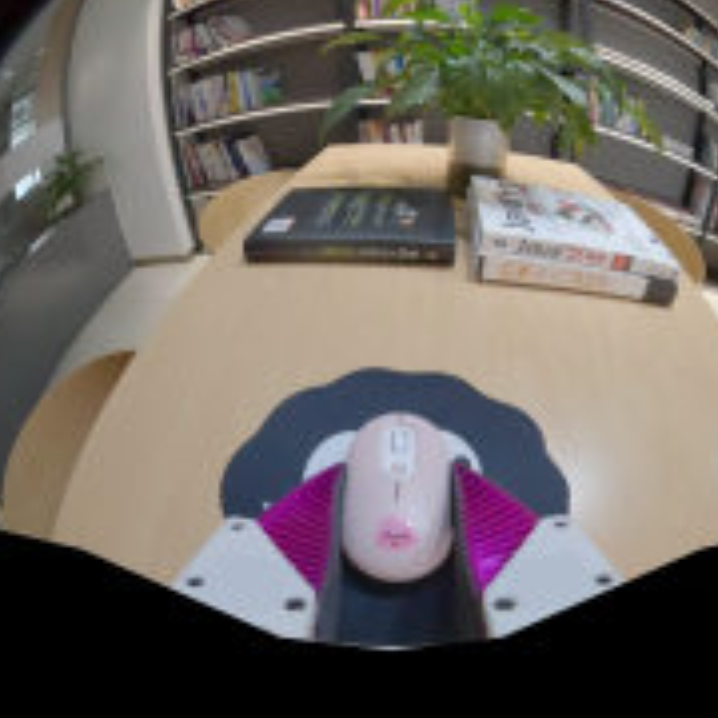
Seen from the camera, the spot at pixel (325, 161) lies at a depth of 28.2 in.
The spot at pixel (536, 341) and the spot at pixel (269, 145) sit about 85.6 in from each other.
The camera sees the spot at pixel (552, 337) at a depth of 11.0 in.
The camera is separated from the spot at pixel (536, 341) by 11.0 in.
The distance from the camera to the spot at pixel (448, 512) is 6.3 in.
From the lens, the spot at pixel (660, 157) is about 50.1 in away.
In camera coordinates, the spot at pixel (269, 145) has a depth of 72.7 in.
